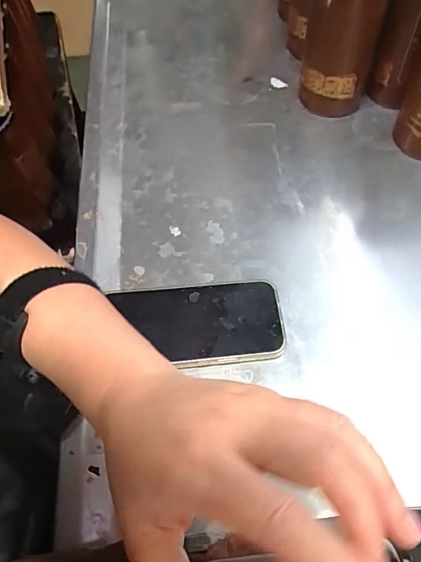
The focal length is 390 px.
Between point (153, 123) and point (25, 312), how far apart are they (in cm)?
32.5

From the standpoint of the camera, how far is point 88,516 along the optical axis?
26.4 cm

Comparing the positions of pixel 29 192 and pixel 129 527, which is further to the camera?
pixel 29 192

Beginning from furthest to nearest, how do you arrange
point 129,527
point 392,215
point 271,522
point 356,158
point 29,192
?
point 29,192 → point 356,158 → point 392,215 → point 129,527 → point 271,522

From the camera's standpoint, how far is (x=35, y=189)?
20.44 inches

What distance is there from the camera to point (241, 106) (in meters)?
0.51

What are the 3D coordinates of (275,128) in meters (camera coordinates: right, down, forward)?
(0.084, -0.177, 0.498)

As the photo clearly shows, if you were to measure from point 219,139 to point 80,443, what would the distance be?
1.226 feet

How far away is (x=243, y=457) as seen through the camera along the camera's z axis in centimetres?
13.7

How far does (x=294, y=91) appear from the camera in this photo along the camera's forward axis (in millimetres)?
532

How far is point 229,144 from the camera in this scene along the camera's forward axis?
498mm

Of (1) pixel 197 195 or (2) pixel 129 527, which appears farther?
(1) pixel 197 195

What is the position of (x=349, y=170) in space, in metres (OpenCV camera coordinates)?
(0.162, -0.122, 0.457)

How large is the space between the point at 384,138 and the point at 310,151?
0.309ft

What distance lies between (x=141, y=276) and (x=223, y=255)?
3.18 inches

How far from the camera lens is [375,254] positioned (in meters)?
0.39

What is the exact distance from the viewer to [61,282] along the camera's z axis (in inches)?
10.70

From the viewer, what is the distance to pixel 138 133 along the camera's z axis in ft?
1.64

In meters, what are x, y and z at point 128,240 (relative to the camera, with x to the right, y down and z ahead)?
(-0.076, -0.035, 0.409)

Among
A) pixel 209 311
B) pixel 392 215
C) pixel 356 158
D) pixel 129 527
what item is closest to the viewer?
pixel 129 527

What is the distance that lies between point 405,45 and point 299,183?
0.20 metres

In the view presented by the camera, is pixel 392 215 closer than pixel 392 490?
No

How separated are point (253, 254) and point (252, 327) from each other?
8.8 cm
